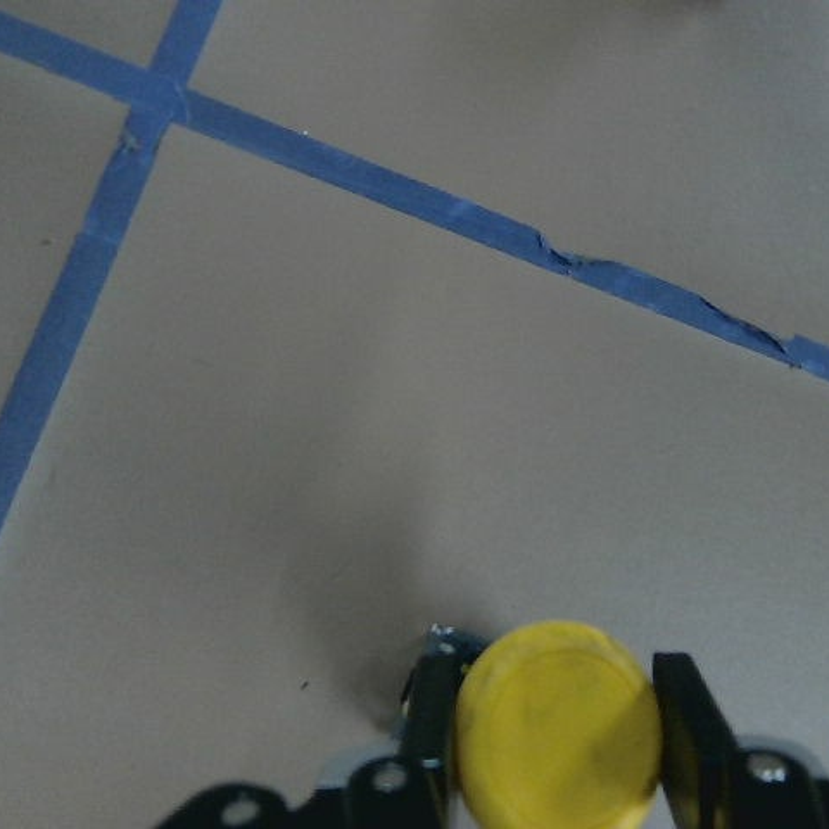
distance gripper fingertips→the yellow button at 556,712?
1.9cm.
